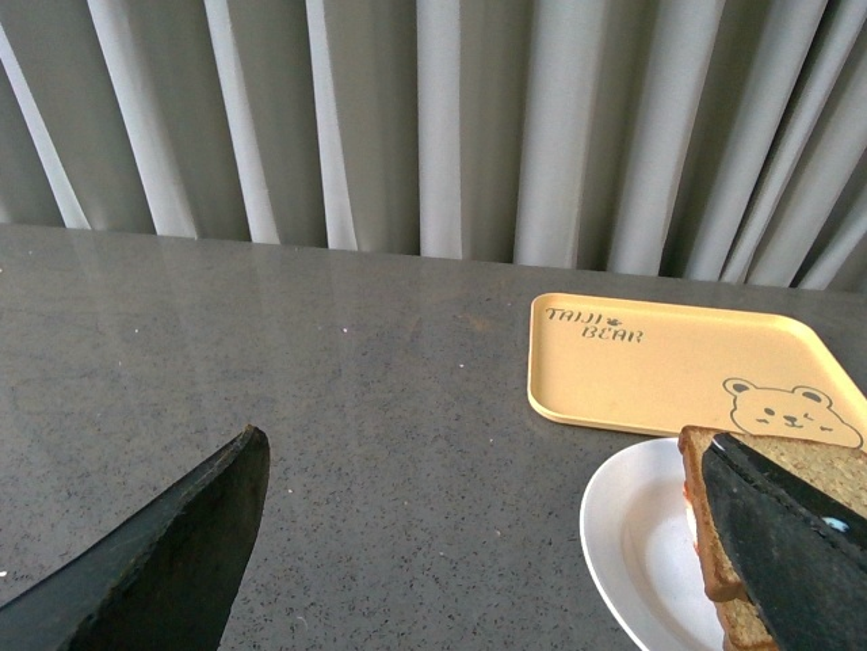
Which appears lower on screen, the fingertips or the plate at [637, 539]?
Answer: In the picture, the plate at [637, 539] appears lower than the fingertips.
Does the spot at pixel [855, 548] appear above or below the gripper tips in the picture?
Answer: The spot at pixel [855, 548] appears below the gripper tips in the picture.
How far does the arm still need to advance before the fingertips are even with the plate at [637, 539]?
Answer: Measured along the approach axis, the fingertips are short of the plate at [637, 539] by 0.166 m.
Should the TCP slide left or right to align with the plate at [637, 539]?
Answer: From the hand's current position, the plate at [637, 539] is to the right.
